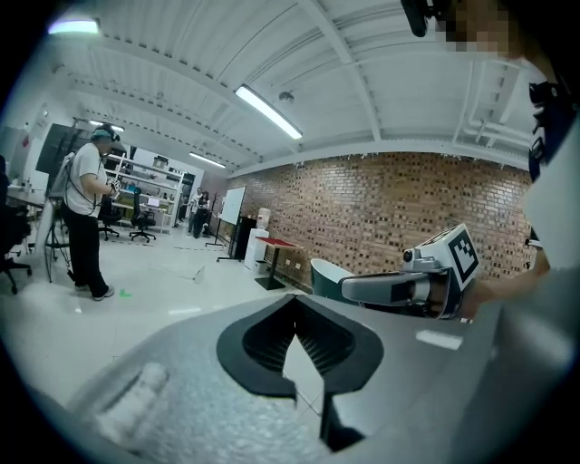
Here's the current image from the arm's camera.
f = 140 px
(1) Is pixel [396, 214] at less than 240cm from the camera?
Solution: yes
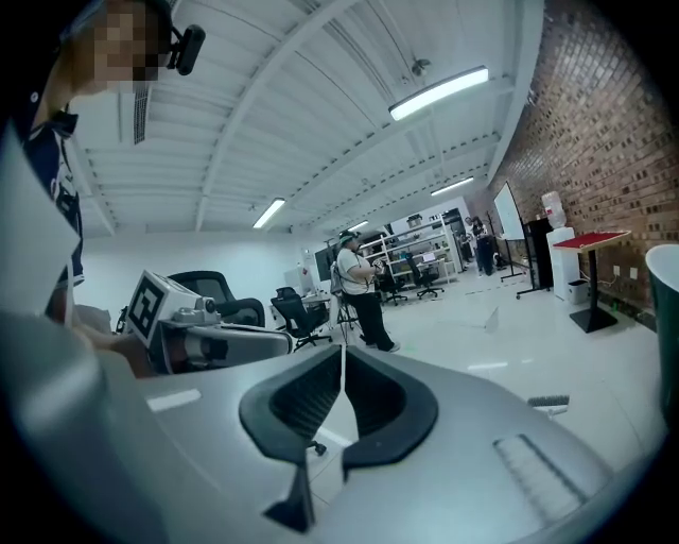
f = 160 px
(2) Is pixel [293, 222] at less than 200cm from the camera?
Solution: no
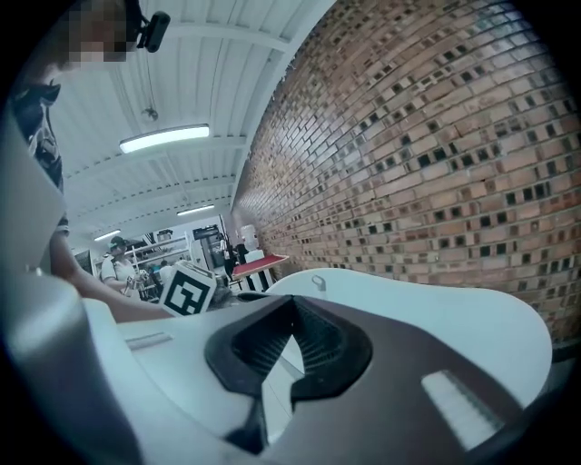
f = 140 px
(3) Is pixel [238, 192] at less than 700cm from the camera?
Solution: yes
